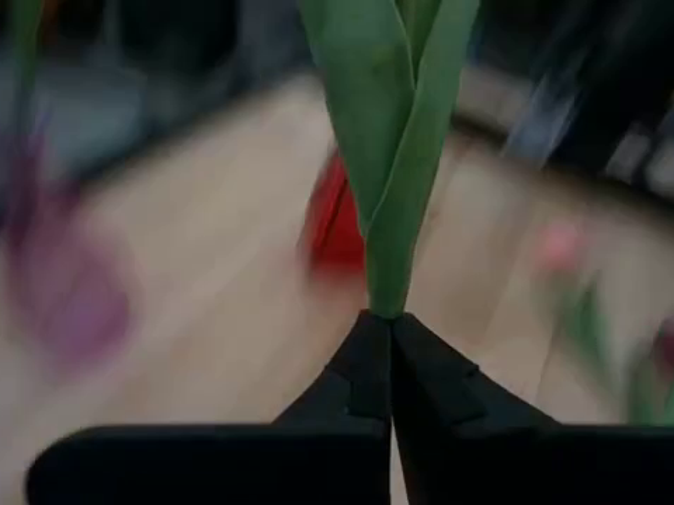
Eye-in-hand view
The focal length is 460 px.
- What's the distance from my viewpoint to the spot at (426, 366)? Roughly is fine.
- 8 centimetres from the camera.
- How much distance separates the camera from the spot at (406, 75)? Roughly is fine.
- Maybe 9 centimetres.
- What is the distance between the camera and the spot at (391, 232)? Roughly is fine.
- Looks like 10 centimetres.
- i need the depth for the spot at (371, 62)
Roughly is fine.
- Roughly 9 centimetres.
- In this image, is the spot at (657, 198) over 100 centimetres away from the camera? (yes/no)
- No
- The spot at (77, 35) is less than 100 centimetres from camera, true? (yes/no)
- No
